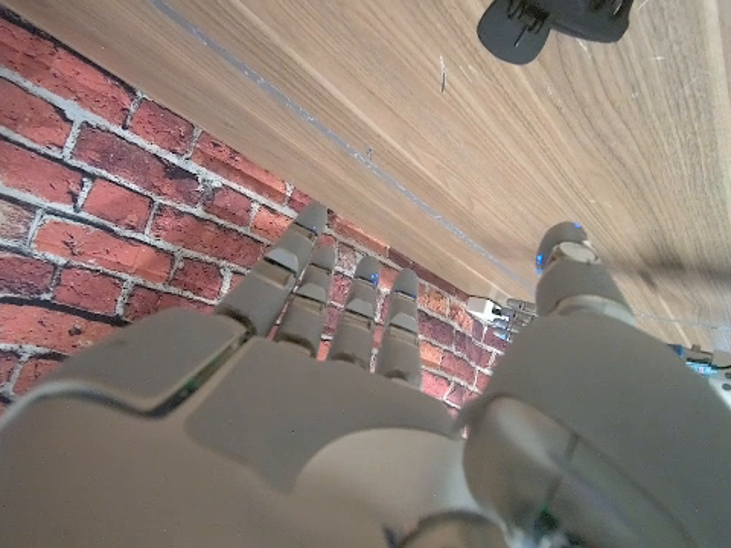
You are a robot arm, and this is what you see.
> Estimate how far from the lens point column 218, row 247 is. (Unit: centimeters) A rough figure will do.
I'd estimate 64 centimeters.
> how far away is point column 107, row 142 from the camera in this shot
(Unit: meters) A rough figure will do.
Roughly 0.55 meters from the viewpoint.
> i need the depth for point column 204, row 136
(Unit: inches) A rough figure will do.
Point column 204, row 136 sits about 25 inches away.
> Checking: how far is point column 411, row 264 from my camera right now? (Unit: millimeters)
The depth is 885 millimeters.
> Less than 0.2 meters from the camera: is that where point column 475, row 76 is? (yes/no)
no
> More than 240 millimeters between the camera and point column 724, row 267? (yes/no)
yes
